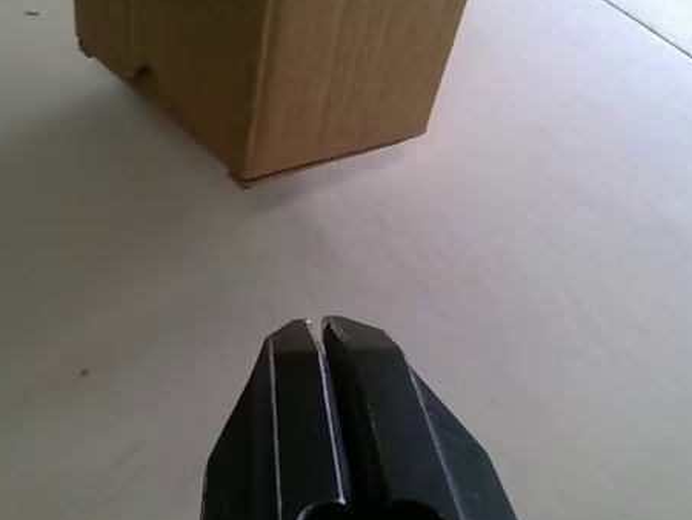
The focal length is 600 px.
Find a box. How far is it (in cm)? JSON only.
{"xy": [286, 42], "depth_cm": 14.7}
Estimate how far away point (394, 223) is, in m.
0.180
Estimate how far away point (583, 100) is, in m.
0.224
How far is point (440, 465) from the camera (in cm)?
6.3
